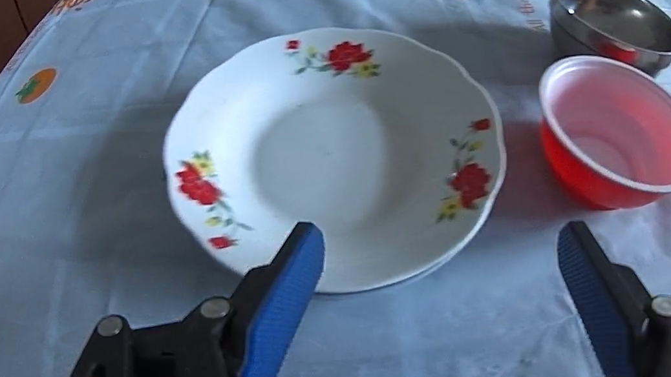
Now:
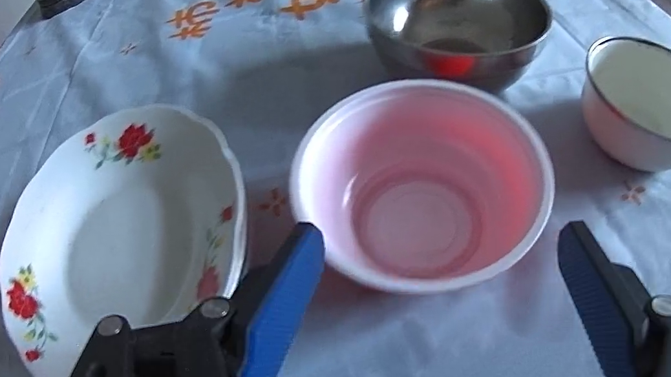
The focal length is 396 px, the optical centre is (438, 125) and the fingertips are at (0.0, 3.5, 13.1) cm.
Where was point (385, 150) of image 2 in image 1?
[575, 108]
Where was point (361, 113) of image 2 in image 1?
[571, 73]
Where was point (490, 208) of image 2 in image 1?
[646, 163]
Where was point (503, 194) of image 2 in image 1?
[661, 153]
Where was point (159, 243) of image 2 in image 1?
[382, 150]
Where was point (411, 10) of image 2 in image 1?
[576, 10]
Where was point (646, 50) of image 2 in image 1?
out of view
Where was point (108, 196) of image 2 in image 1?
[309, 102]
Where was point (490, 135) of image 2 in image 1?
[657, 110]
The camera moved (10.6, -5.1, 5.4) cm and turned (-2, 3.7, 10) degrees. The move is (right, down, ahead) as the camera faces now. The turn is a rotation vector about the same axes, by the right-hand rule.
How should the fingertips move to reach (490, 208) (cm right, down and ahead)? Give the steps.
Same point in image 1: (646, 163)
Lens distortion: too large to triangulate
Depth ≈ 21.0 cm
Right of the camera = (x - centre x) × depth / focal length = (490 - 438) × 21.0 / 396 = 2.8 cm
Down from the camera = (y - centre y) × depth / focal length = (208 - 125) × 21.0 / 396 = 4.4 cm
Offset = (right, down, depth) - fingertips = (2.8, 4.4, 21.0) - (0.0, 3.5, 13.1) = (2.8, 0.9, 7.9) cm
Between the fingers? no
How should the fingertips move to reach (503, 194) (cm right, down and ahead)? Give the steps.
Same point in image 1: (661, 153)
Lens distortion: too large to triangulate
Depth ≈ 20.0 cm
Right of the camera ≈ 3.4 cm
Down from the camera ≈ 3.6 cm
Offset = (right, down, depth) - fingertips = (3.4, 3.6, 20.0) - (0.0, 3.5, 13.1) = (3.4, 0.1, 6.9) cm
Between the fingers? no
